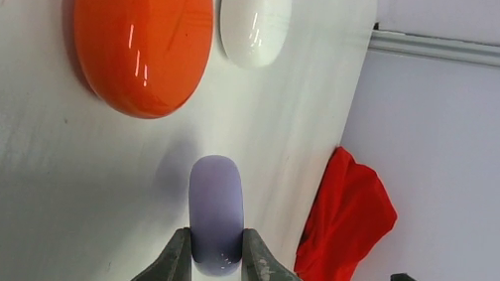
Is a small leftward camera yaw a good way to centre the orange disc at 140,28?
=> yes
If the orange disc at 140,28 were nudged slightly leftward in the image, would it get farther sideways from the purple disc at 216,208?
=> yes
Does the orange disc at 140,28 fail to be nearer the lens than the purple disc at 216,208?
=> no
